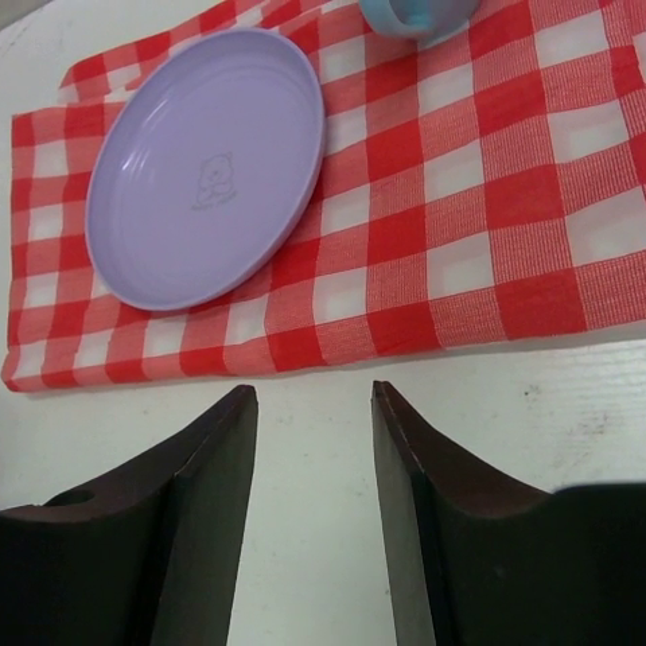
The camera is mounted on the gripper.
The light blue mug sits 23.7 centimetres from the gripper's fingertips.
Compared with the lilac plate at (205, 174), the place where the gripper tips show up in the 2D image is lower.
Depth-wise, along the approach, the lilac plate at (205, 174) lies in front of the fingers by 23.5 centimetres.
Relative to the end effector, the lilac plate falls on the left.
